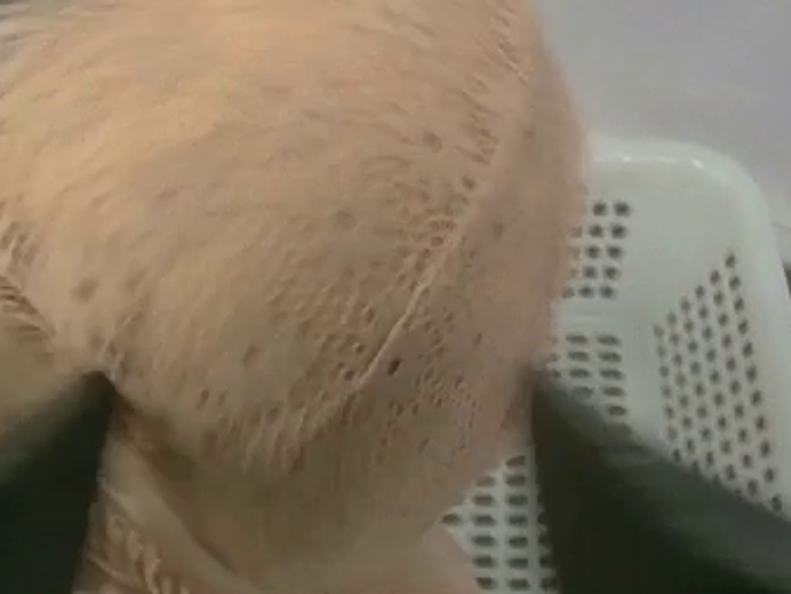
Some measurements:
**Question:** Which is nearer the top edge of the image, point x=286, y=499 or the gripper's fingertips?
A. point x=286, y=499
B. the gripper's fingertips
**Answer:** B

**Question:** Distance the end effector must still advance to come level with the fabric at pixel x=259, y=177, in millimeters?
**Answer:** 13 millimeters

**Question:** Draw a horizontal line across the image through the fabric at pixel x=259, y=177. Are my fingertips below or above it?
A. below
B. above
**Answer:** A

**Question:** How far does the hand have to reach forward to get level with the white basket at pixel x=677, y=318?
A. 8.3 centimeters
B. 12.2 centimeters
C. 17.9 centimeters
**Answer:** C

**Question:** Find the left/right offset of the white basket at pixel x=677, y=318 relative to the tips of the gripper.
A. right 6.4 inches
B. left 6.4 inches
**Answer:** A

